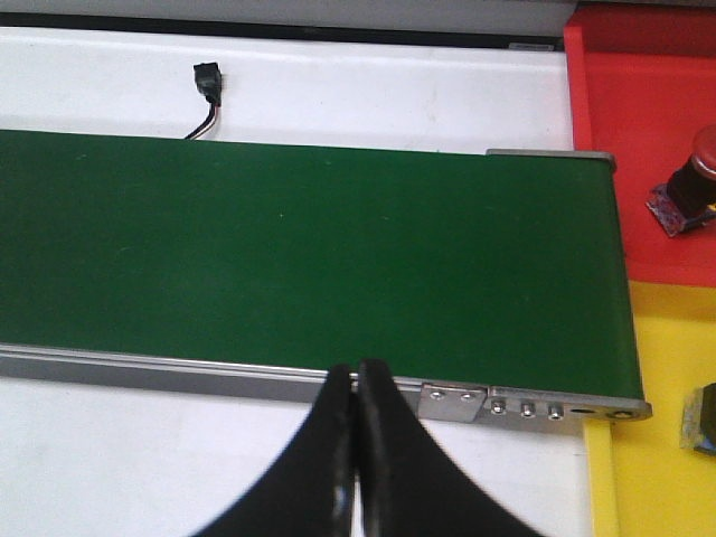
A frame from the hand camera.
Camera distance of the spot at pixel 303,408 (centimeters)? 34.9 cm
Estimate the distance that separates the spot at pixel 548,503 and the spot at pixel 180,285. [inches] 9.6 in
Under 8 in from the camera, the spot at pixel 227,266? nope
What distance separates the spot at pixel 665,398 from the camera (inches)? 13.3 in
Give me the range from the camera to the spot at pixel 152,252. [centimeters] 32.8 cm
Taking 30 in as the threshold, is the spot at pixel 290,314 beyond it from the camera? nope
